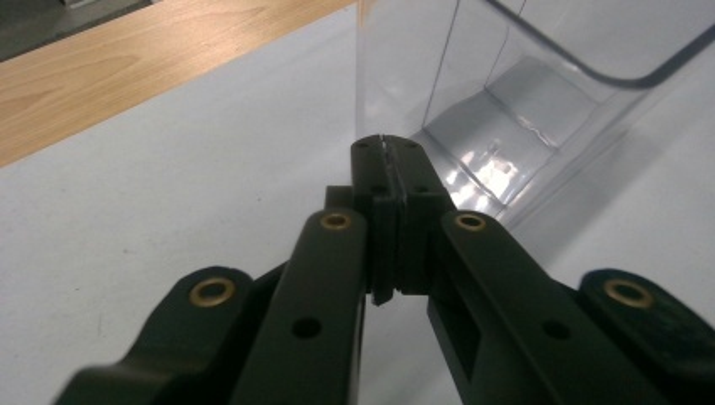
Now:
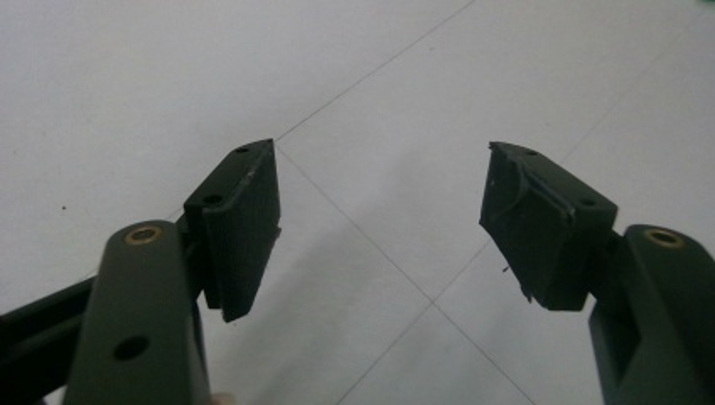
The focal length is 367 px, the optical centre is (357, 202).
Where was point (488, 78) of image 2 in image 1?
out of view
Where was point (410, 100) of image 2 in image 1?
out of view
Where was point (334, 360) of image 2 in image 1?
out of view
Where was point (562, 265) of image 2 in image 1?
on the gripper
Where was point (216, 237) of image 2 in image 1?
on the gripper
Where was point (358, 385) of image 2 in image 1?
out of view
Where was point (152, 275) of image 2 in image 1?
on the gripper
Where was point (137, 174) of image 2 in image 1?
out of view
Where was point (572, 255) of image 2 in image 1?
on the gripper
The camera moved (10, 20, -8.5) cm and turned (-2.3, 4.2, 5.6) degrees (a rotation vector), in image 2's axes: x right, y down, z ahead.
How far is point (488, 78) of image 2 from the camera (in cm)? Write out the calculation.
Same point in image 1: out of view, so can't triangulate
Depth ≈ 18.1 cm
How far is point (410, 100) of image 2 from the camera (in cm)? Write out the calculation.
Same point in image 1: out of view, so can't triangulate
Depth ≈ 17.4 cm
